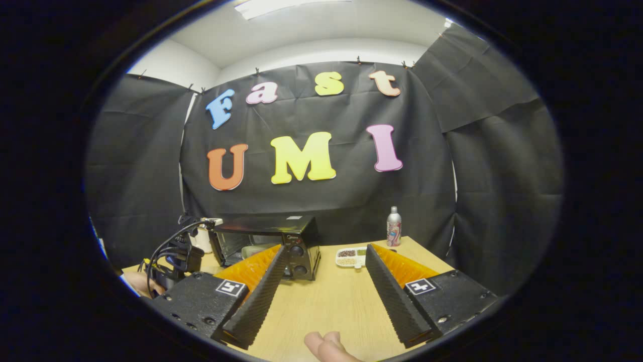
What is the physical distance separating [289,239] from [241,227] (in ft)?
0.630

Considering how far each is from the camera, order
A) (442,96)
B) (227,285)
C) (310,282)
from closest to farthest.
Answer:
1. (227,285)
2. (310,282)
3. (442,96)

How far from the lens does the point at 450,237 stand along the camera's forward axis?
2.472 feet

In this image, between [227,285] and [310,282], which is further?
[310,282]

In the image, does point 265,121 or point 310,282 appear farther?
point 265,121

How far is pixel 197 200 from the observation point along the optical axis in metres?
0.843

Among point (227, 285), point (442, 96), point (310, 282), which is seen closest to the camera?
point (227, 285)

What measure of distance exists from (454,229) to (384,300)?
1.058 m

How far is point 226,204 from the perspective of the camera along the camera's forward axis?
853mm

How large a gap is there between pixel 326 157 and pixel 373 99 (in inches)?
21.33

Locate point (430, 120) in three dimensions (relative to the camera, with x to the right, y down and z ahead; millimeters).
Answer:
(713, -483, 809)

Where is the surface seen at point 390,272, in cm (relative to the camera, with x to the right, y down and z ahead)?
(4.7, 6.8, 8.9)

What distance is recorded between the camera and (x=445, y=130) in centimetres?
74.7

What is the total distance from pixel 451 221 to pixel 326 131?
3.345ft

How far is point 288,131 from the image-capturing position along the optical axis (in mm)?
901

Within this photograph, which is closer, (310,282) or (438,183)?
(310,282)

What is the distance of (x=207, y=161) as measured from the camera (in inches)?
34.11

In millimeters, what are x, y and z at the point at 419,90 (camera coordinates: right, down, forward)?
(700, -772, 815)

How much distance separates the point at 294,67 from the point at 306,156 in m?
0.836

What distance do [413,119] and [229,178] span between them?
4.028 feet

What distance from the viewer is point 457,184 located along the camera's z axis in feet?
2.383

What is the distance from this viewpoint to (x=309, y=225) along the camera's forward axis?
50.0 cm

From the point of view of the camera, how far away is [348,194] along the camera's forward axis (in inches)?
33.35
